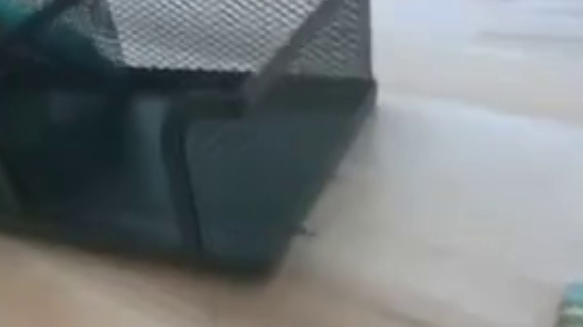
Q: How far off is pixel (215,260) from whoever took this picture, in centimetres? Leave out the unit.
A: 18.8
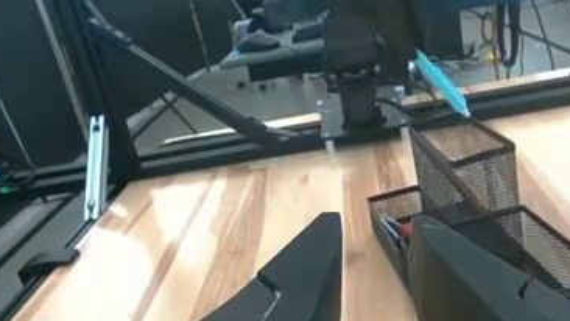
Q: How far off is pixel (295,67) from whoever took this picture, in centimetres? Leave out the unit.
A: 117.6
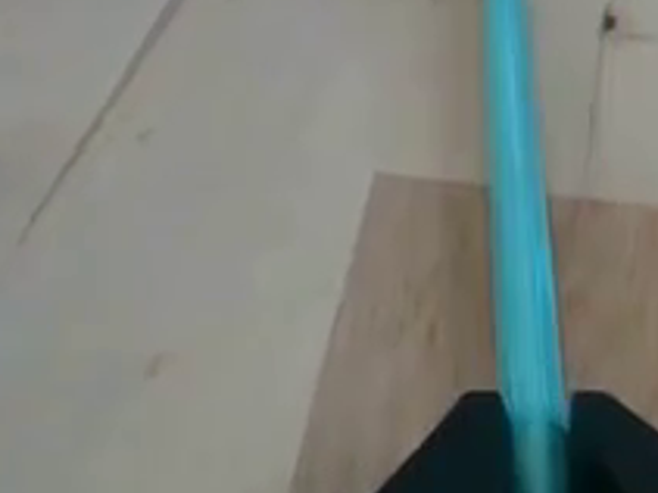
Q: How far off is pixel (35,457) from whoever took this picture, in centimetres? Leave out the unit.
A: 9.2
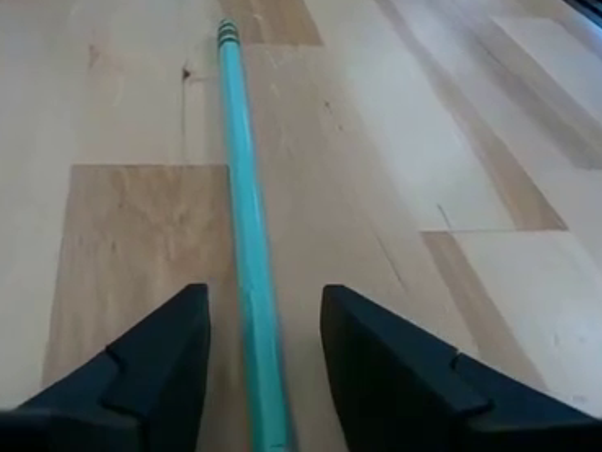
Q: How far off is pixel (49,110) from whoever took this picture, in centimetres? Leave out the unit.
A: 15.8
